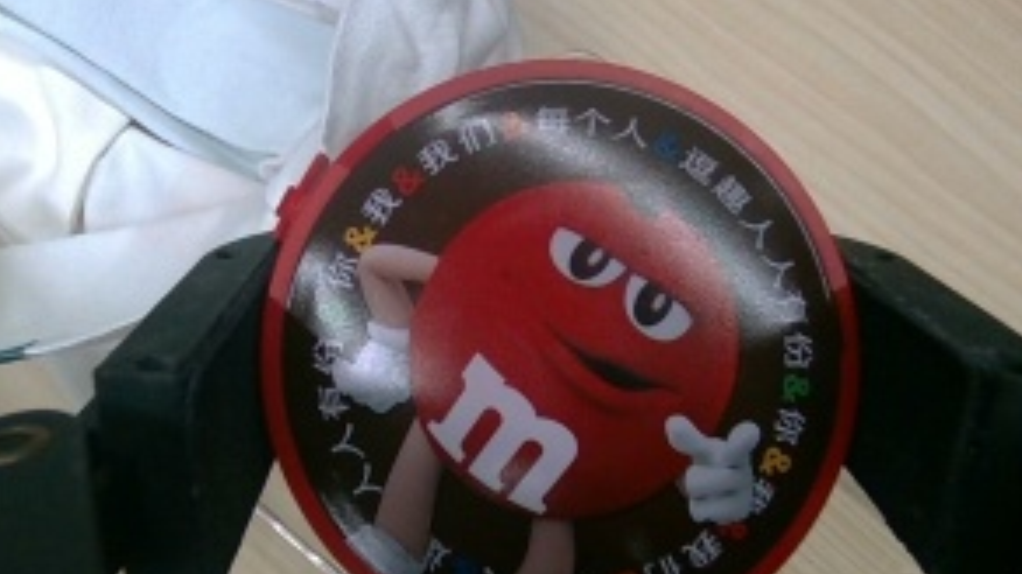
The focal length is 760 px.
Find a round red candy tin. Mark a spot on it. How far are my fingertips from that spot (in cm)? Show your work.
Where the fingertips would meet: pixel (538, 274), depth ≈ 11.2 cm
Round red candy tin: pixel (558, 323), depth ≈ 7.2 cm
Ahead = object depth − fingertip depth = 7.2 − 11.2 = -4.0 cm
Right of the fingertips ≈ -0.1 cm
Down from the fingertips ≈ 0.2 cm
Distance = √(ahead² + right² + down²) = √((-4.0)² + (-0.1)² + 0.2²) = 4.0 cm
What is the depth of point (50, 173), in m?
0.269
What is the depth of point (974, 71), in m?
0.302
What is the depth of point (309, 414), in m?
0.075
